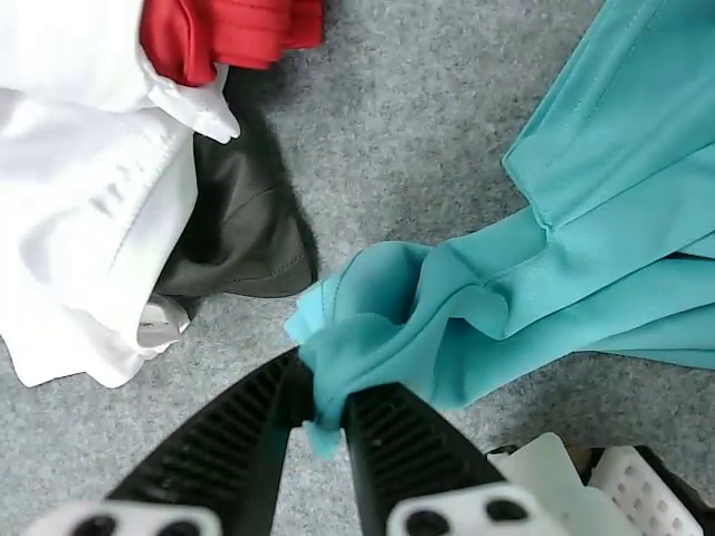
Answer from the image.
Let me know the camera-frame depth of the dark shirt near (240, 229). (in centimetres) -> ~22.3 cm
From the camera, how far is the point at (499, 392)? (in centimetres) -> ~24.0 cm
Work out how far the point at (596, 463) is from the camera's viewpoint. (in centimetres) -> ~24.2 cm
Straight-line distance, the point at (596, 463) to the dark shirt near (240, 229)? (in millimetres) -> ~199 mm
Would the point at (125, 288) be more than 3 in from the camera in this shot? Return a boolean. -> True
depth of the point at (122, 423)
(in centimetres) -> ~29.5 cm
